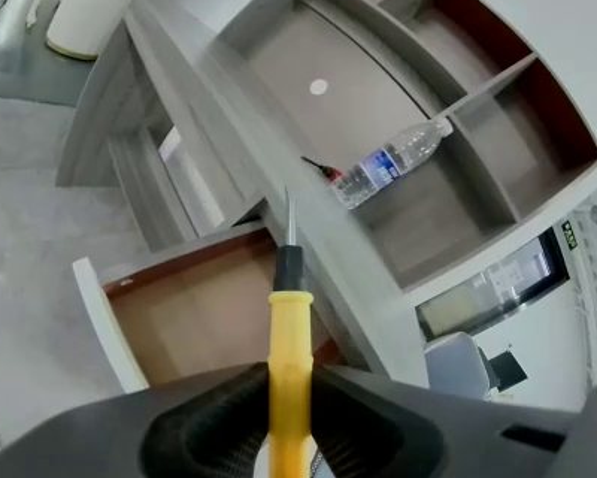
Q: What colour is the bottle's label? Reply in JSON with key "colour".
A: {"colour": "blue"}
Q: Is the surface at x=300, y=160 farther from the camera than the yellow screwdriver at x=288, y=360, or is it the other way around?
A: surface at x=300, y=160
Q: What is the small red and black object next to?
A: the plastic bottle
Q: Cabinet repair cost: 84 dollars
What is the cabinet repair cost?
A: 84 dollars
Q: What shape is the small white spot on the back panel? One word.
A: round
